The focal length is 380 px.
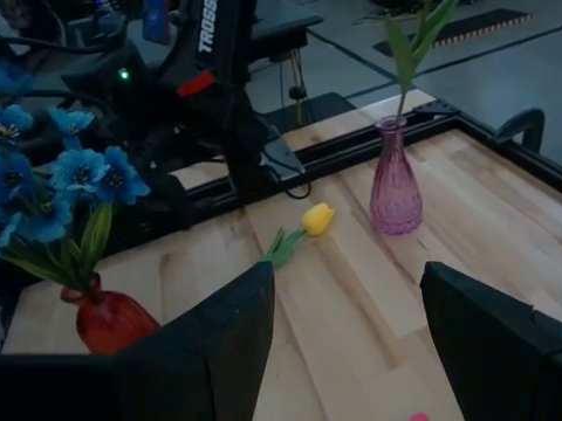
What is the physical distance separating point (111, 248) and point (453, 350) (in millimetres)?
569

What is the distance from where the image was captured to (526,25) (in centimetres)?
303.5

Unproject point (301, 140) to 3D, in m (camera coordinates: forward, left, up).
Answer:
(0.695, -0.039, 0.127)

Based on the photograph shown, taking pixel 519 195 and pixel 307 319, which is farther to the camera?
pixel 519 195

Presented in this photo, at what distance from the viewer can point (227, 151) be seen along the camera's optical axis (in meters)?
0.548

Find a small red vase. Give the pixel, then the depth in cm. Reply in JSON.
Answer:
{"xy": [112, 322], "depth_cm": 39.2}

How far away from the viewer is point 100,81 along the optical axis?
15.22 inches

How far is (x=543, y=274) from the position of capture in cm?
37.9

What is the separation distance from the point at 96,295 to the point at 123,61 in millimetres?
232

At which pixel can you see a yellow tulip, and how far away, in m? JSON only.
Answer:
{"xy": [316, 219], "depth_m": 0.494}

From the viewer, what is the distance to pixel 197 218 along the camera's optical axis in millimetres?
586

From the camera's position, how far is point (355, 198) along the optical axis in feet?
1.798

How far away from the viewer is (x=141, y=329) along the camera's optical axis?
1.349 ft

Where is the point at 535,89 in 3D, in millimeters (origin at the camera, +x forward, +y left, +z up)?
(2234, -1594, 761)

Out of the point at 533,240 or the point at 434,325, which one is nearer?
the point at 434,325

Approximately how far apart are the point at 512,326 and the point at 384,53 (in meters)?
3.569

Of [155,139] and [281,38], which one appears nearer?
[155,139]

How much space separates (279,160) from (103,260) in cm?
29.7

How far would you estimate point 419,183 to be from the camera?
0.540 metres
